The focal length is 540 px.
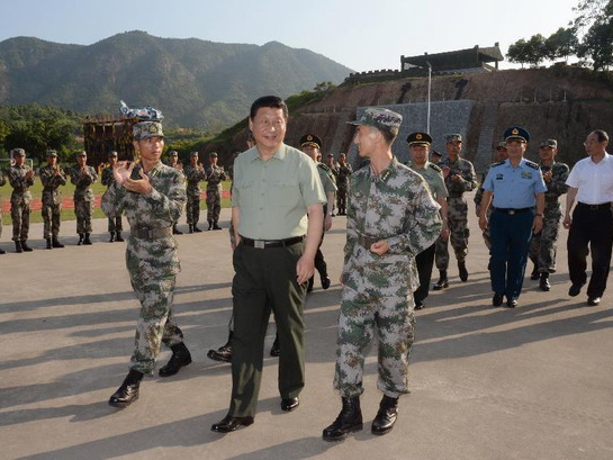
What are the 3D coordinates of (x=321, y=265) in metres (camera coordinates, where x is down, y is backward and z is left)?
(0.48, -7.25, -0.19)

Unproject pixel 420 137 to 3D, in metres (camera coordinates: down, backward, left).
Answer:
(-1.05, -6.19, -1.29)

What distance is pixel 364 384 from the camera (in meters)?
4.15

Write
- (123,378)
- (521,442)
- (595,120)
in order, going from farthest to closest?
1. (595,120)
2. (123,378)
3. (521,442)

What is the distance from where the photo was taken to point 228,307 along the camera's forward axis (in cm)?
649

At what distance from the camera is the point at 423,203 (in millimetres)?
3332

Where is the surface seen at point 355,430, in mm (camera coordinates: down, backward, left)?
(1251, -3402, -309)

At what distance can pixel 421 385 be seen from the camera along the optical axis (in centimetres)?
414

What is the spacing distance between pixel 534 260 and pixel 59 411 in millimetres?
6992

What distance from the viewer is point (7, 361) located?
465 centimetres

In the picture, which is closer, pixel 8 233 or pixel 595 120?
pixel 8 233

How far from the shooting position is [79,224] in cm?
1161

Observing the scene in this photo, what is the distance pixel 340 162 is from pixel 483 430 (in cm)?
1473

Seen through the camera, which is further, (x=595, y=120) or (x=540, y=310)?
(x=595, y=120)

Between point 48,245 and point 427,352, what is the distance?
350 inches

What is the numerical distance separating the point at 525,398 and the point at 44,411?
3.34 metres

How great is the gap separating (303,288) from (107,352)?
2289mm

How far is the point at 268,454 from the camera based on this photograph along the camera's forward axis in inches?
121

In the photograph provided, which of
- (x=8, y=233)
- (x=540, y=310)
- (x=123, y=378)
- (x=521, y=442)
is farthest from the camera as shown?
(x=8, y=233)

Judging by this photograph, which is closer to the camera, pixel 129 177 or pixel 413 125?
pixel 129 177

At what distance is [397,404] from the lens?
3.64m

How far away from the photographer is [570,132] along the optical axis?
54.4 meters

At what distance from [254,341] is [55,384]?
1.78 metres
